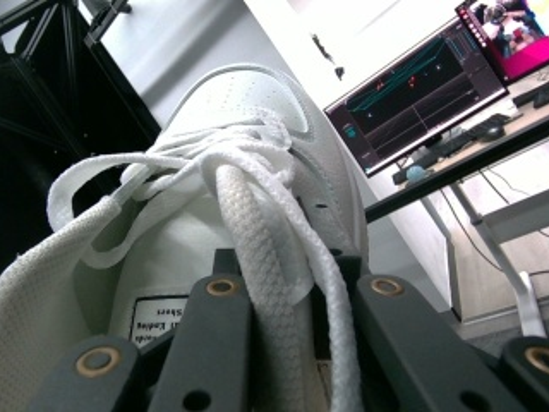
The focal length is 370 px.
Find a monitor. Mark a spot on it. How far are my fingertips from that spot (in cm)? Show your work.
Where the fingertips would meet: at (279, 227), depth ≈ 11.2 cm
Monitor: at (438, 83), depth ≈ 146.0 cm
Forward = object depth − fingertip depth = 146.0 − 11.2 = 134.8 cm
Right of the fingertips ≈ 73.4 cm
Down from the fingertips ≈ -48.8 cm
Total distance = √(forward² + right² + down²) = √(134.8² + 73.4² + (-48.8)²) = 161.1 cm
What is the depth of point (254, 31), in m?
1.628
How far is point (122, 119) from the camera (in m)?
1.749
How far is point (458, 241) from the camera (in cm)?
226.2
